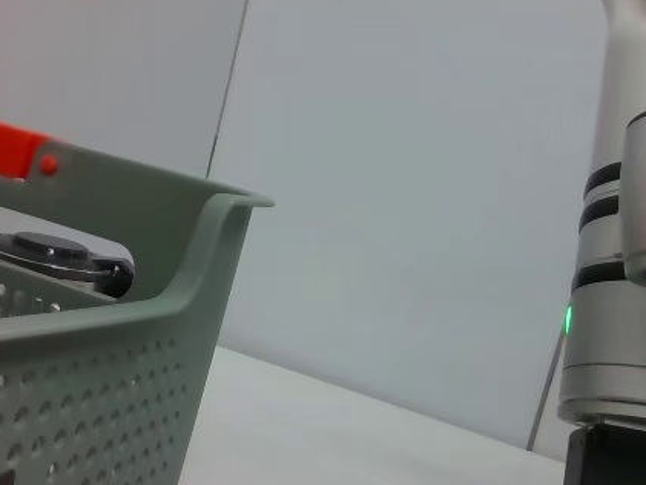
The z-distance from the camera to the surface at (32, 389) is 241 mm.
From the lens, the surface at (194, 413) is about 355 mm away.
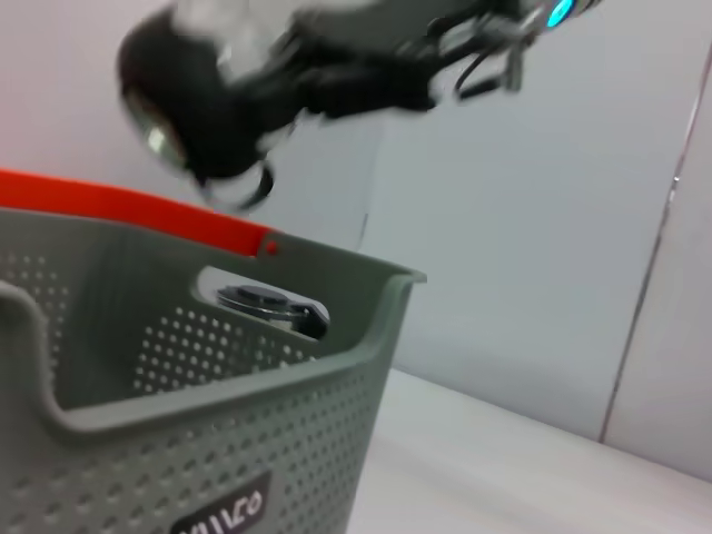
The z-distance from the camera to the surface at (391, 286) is 333 mm.
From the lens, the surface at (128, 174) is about 557 mm away.
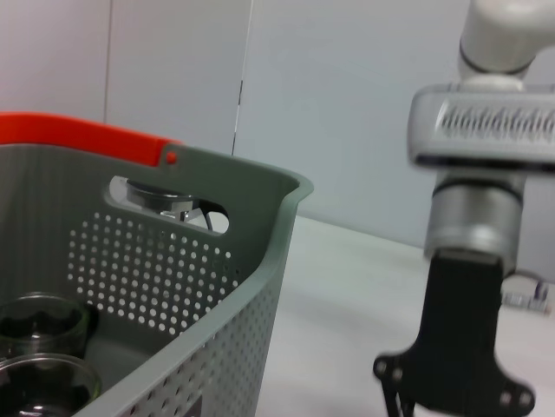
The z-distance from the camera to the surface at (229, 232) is 400 mm.
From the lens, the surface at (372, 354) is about 525 mm away.
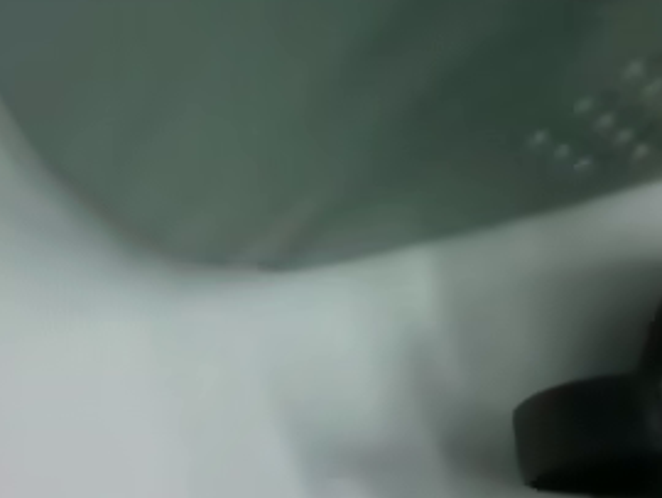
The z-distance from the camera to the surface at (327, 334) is 217 mm.
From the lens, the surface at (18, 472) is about 193 mm away.
